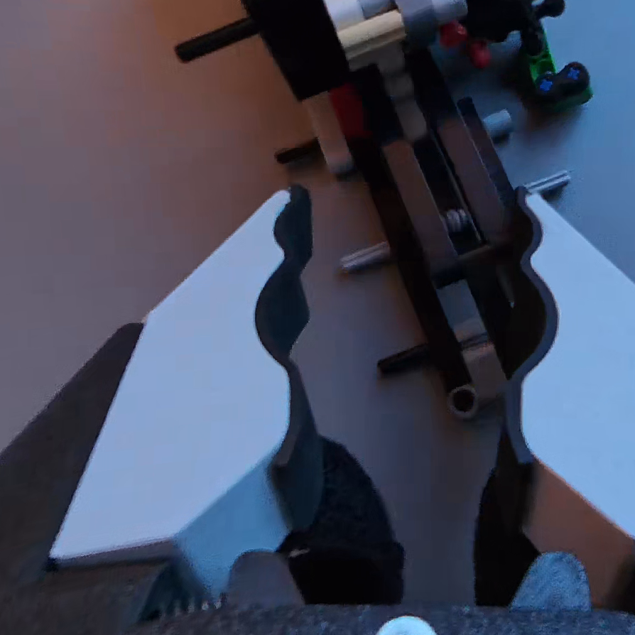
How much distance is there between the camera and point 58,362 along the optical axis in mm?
193

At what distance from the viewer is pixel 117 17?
209 mm

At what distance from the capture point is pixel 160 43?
202 millimetres

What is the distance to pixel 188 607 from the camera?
70mm

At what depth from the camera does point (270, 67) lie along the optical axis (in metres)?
0.190

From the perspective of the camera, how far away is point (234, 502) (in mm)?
72

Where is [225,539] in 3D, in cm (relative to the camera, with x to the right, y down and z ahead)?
(-0.9, 2.4, 7.0)

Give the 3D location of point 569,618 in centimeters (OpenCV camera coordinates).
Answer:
(2.4, 2.7, 5.2)

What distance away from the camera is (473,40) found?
0.157 meters

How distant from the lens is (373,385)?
166mm

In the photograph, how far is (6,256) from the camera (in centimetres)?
20.4
